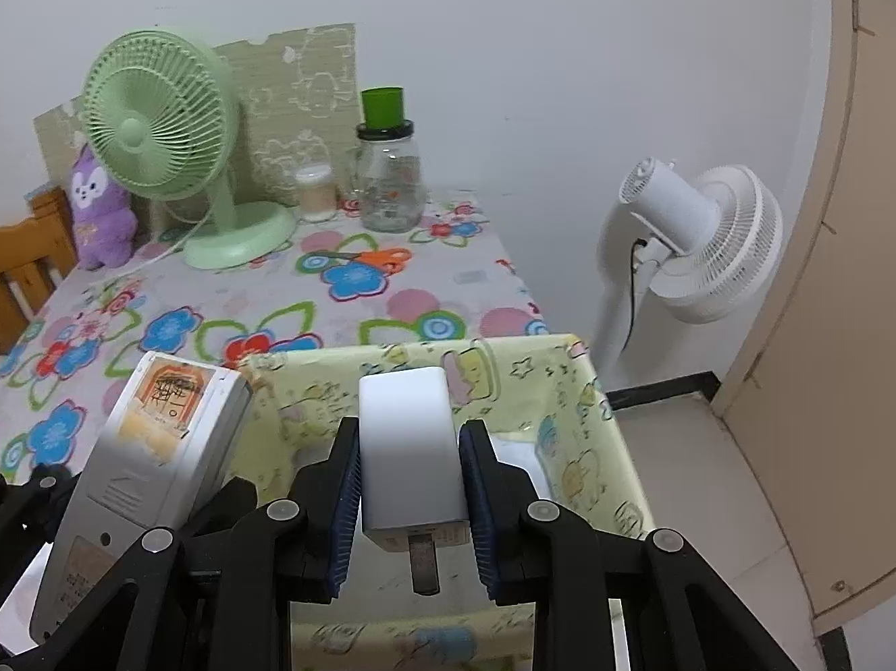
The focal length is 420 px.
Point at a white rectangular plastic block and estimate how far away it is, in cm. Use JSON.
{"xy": [412, 481], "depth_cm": 9.6}
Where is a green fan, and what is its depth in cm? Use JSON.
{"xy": [161, 94], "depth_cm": 31.6}
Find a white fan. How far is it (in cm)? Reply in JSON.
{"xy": [709, 256], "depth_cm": 50.3}
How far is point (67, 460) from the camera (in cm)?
27.2
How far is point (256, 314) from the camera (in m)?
0.422
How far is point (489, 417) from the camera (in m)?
0.259
